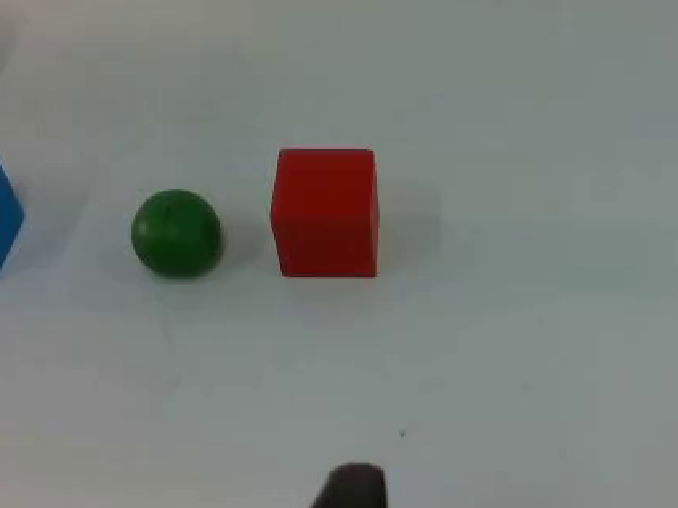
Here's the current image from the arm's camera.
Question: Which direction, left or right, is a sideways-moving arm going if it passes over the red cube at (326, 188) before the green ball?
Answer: left

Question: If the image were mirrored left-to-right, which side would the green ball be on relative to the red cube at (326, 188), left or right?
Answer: right

